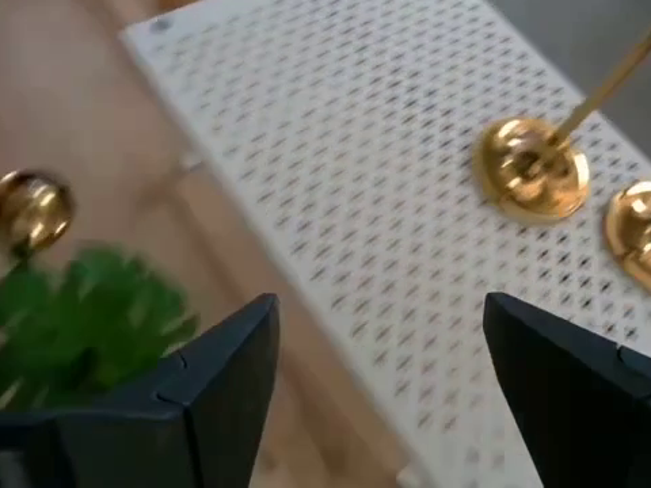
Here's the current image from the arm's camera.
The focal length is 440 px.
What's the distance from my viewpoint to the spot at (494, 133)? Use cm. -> 24.2 centimeters
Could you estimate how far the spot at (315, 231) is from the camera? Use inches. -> 8.7 inches
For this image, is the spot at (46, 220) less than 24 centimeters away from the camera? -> no
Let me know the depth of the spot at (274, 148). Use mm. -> 237 millimeters
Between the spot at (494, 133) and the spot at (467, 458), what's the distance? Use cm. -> 16.8 centimeters
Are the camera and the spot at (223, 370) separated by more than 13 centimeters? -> no
